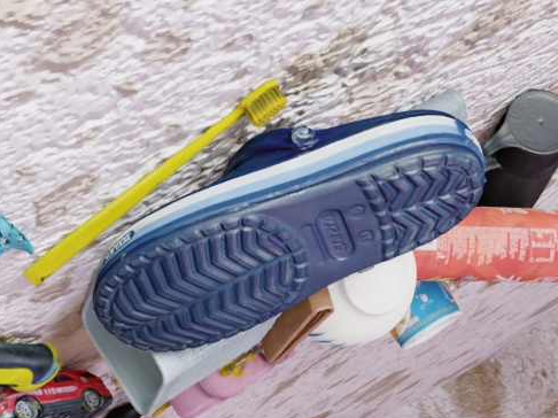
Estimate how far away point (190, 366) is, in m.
0.699
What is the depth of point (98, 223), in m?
0.597
